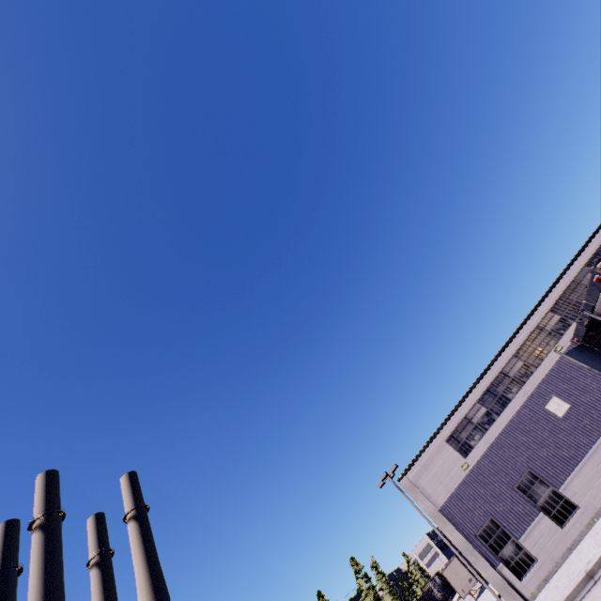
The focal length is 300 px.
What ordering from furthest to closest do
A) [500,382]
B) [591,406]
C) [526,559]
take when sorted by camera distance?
[500,382], [591,406], [526,559]

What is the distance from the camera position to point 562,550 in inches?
604

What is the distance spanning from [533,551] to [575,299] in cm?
1502

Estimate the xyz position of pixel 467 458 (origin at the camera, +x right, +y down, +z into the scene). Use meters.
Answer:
(10.57, 10.03, 19.05)

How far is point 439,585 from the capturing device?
71.4 meters

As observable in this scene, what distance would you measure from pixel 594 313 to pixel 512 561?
19.8 meters

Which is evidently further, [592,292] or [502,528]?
[502,528]

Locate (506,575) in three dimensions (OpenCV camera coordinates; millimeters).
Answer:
(10975, 14625, 16000)

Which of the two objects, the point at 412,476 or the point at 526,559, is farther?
the point at 412,476

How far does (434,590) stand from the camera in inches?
2702

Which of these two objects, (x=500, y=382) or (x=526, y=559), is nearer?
(x=526, y=559)

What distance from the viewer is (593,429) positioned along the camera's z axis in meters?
16.6

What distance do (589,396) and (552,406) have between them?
1849 mm

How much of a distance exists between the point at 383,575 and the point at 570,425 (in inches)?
3573

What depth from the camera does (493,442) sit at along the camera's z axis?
18688 millimetres

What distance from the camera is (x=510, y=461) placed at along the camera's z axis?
17.9 meters

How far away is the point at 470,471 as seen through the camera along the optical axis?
18.7m

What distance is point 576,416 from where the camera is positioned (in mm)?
17203

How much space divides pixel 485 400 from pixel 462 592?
28.8m

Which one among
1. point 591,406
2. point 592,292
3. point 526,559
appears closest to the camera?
point 592,292

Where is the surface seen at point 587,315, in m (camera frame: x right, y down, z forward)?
(3.98, 0.22, 4.17)

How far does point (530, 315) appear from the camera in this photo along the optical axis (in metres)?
20.4

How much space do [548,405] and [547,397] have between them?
1.46ft
